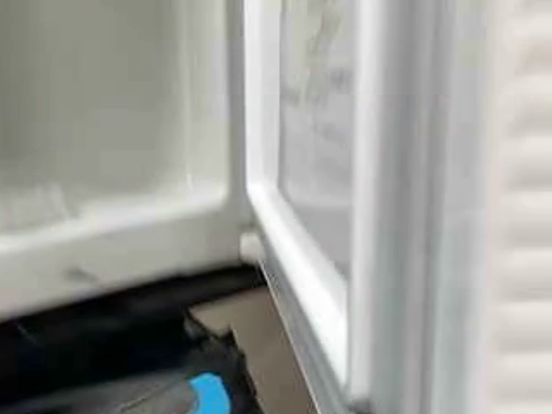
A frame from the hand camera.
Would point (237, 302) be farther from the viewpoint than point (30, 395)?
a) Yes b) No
a
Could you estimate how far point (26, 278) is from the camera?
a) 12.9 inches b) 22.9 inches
a
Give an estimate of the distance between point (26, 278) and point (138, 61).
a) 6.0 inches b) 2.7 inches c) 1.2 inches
a
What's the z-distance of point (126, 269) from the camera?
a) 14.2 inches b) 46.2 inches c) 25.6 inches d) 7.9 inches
a
